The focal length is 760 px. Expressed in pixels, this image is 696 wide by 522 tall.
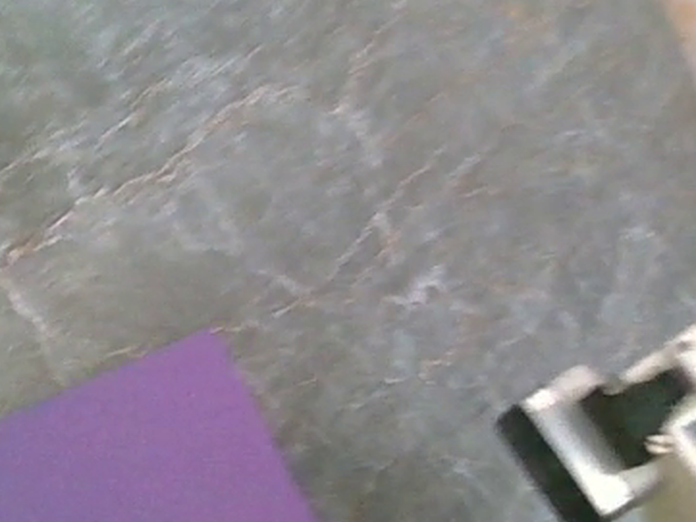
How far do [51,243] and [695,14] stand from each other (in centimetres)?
54.9

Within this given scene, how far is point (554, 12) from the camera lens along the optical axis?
17.06 inches

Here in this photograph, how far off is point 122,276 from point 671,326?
31.2 centimetres

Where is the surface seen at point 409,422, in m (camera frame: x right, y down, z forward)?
(0.022, 0.057, 0.265)

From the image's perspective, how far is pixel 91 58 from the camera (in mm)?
230

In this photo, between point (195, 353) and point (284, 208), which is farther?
point (284, 208)

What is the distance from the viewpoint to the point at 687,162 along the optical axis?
1.605ft

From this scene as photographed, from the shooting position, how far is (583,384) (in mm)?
202

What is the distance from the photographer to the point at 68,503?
18.3cm

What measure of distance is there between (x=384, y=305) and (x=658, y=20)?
0.374m

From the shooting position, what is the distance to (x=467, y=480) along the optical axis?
273mm

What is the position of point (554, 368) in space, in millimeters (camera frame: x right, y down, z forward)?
(91, 48, 329)

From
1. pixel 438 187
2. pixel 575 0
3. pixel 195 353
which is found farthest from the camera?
pixel 575 0

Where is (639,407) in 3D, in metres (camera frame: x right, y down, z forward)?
(0.075, 0.038, 0.192)

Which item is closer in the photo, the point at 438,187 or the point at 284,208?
the point at 284,208

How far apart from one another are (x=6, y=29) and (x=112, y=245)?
66mm

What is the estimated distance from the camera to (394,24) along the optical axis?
13.12 inches

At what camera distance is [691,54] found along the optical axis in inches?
22.70

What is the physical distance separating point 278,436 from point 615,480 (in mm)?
98

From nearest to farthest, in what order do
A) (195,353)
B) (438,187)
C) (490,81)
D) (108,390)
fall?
(108,390) < (195,353) < (438,187) < (490,81)

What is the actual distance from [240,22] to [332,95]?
43 millimetres

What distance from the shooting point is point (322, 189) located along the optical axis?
27.4cm
